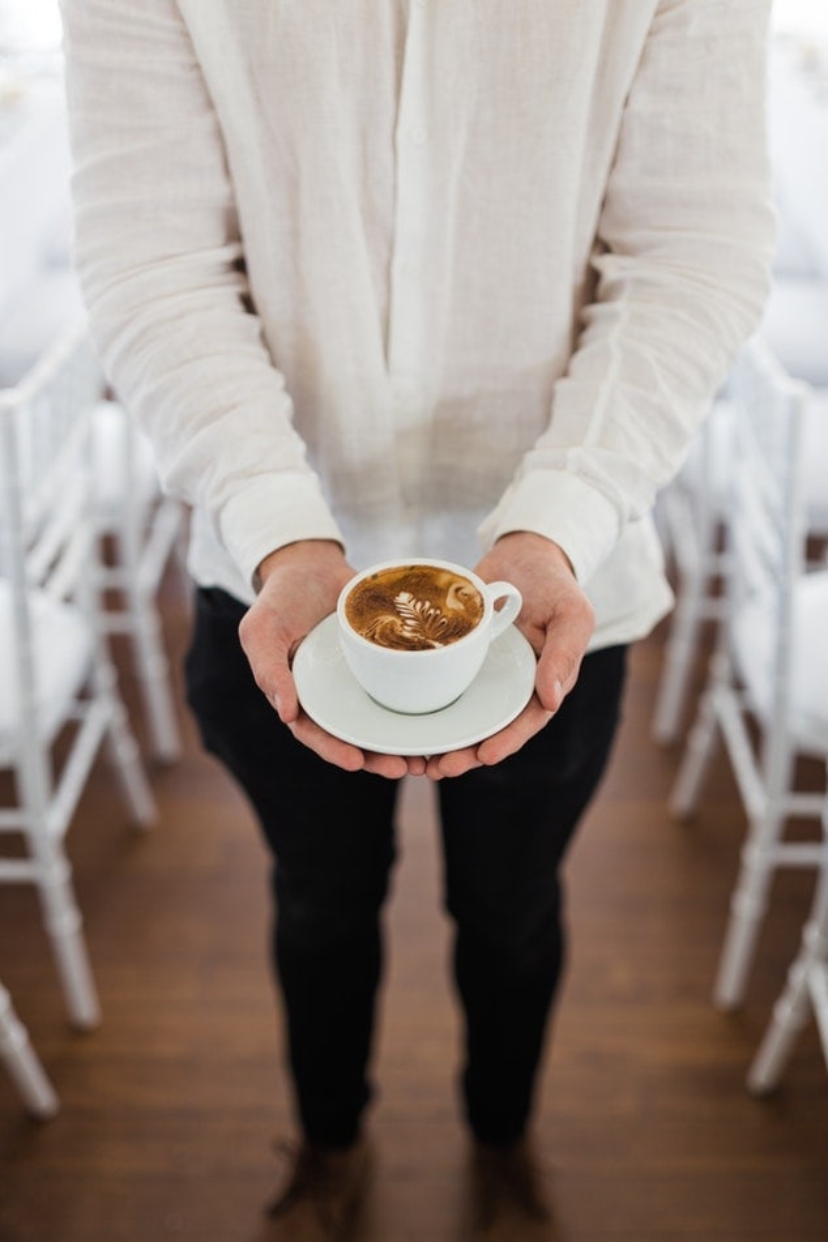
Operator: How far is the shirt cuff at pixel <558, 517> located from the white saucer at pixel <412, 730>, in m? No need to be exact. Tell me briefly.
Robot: Around 0.18 m, point to point.
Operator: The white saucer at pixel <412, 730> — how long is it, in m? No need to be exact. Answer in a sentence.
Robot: I'd say 0.14 m.
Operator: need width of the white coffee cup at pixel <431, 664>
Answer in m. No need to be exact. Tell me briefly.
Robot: Around 0.10 m across.
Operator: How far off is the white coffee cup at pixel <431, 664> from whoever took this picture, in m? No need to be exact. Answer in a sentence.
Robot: I'd estimate 1.10 m.
